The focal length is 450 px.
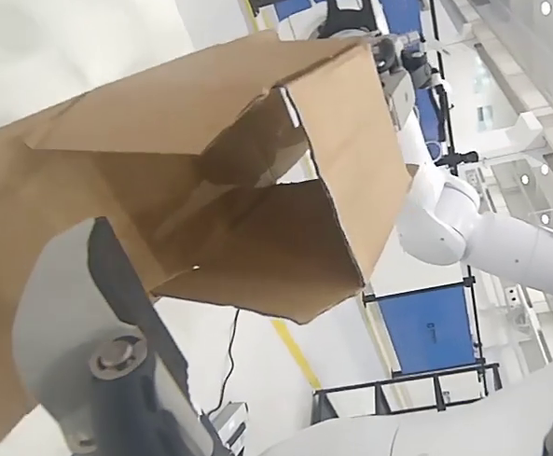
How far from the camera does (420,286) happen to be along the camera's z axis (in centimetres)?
431.8

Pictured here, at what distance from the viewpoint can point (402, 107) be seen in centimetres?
25.4

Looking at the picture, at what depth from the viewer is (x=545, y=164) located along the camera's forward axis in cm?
600.9

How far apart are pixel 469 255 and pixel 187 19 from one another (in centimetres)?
194.8

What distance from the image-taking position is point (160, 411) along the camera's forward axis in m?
0.075

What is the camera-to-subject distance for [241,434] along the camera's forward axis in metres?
1.740

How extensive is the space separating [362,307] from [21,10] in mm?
4277

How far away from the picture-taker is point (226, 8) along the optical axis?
2.596m

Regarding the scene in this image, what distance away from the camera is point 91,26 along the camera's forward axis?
47.1 cm

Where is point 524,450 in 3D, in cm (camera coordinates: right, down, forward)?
(24.3, 22.4, 39.9)

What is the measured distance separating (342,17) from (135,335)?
0.324 meters

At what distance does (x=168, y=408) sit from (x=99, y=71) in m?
0.461

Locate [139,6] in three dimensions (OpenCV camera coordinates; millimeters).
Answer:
(-159, -260, 561)

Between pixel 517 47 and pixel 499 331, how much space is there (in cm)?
490.6

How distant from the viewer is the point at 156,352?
82 mm

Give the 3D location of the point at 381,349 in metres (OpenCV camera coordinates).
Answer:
(1.111, 1.303, 4.662)

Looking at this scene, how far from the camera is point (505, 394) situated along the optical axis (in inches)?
18.44
